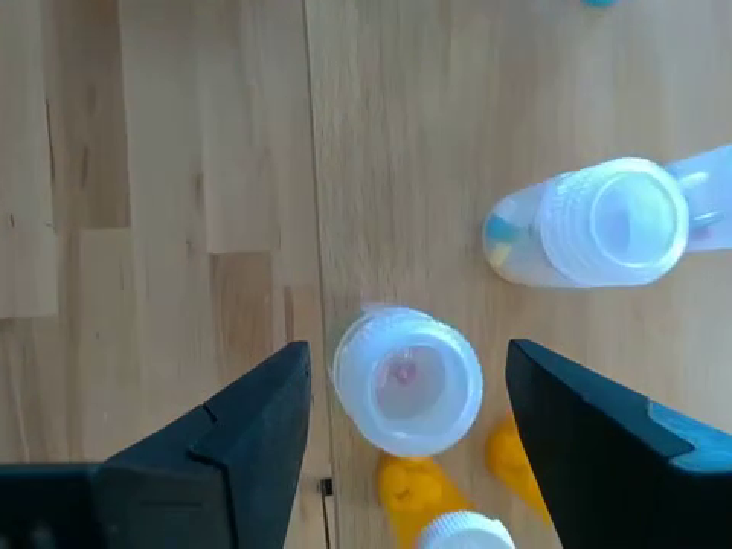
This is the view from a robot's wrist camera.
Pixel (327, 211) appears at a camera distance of 168 mm.
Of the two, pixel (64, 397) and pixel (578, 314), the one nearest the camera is pixel (578, 314).
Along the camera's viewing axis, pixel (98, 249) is 293 mm out.
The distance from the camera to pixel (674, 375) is 184 mm.
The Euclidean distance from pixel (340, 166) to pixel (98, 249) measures 196 mm.
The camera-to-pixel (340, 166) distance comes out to 169 mm.
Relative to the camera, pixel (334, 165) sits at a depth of 169 mm.
